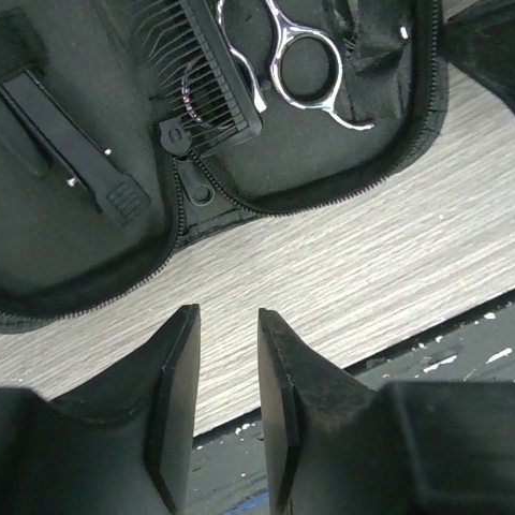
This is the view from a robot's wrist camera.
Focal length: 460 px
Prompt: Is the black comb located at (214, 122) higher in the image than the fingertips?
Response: Yes.

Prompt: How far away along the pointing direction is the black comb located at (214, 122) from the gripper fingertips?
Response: Along the gripper's pointing direction, the black comb located at (214, 122) lies ahead of the fingertips by 5.4 centimetres.

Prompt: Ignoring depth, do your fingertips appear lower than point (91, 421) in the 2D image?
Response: No.

